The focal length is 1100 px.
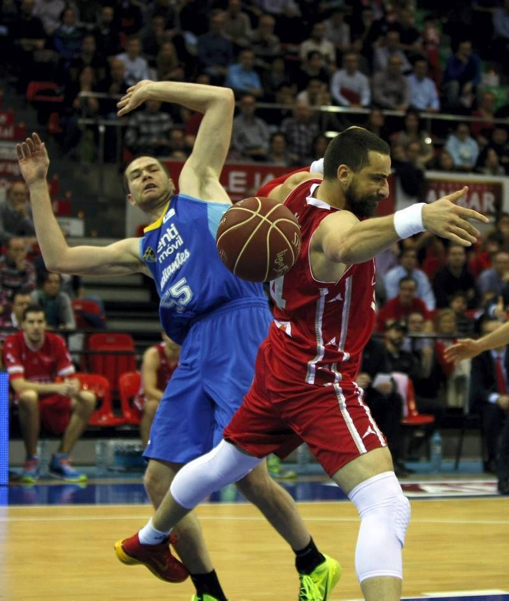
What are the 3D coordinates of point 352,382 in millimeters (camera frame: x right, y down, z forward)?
(377, 317, 4262)

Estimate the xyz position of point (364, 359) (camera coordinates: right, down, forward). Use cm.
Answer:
(109, 58, 1095)

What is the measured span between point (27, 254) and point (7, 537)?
233 inches

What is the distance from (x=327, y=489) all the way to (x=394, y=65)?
9332mm

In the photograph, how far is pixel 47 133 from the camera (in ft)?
50.2

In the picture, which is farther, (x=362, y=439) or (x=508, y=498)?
(x=508, y=498)

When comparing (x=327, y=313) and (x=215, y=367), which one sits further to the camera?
(x=215, y=367)

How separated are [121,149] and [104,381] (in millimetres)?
5015

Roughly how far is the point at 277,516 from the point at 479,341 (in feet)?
4.04

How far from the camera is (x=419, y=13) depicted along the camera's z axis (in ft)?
68.0

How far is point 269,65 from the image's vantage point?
1698cm

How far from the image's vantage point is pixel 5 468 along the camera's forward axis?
963 centimetres

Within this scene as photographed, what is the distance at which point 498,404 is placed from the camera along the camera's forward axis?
428 inches

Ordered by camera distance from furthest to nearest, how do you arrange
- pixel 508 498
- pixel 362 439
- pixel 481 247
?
pixel 481 247
pixel 508 498
pixel 362 439

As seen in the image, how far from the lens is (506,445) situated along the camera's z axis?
31.2 ft

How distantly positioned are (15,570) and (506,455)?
16.3 feet

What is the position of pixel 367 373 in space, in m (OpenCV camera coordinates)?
(1.12, 0.72, 10.91)

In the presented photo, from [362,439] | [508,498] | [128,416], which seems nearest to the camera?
[362,439]

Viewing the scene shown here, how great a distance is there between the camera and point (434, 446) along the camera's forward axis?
11219 millimetres

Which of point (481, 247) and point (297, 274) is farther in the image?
point (481, 247)

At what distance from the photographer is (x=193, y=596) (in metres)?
5.02

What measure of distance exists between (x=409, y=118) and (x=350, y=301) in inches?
488

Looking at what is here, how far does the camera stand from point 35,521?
298 inches
